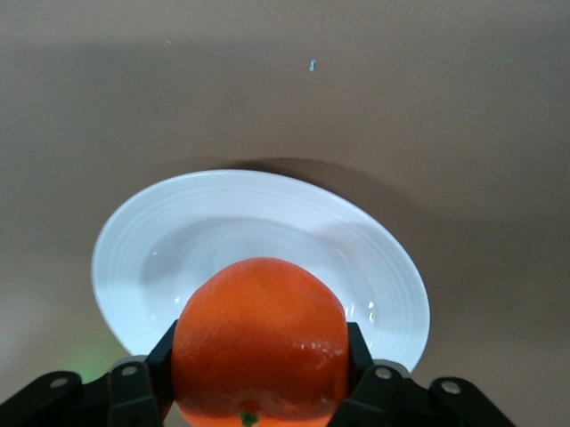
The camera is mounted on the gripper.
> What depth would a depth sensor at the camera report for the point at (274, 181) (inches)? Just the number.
7.0
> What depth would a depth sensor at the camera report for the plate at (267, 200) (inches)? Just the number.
7.3
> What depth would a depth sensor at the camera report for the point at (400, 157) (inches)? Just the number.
7.3
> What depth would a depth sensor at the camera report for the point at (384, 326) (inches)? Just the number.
8.7
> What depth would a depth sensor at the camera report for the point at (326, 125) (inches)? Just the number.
7.2
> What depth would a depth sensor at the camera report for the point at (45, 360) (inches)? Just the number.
13.8
